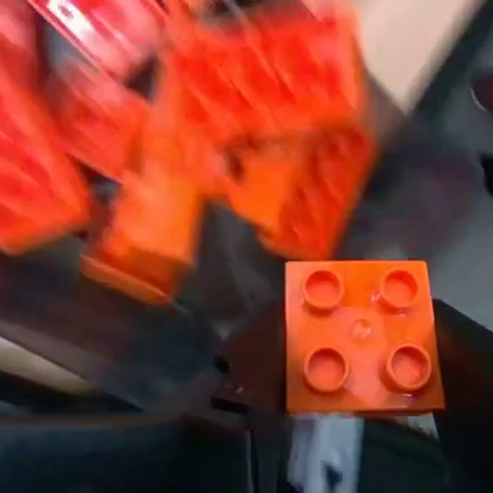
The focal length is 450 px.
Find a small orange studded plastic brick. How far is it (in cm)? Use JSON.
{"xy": [360, 322], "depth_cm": 8.8}
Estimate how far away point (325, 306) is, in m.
0.086
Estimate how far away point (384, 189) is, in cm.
22.5
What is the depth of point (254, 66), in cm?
14.7
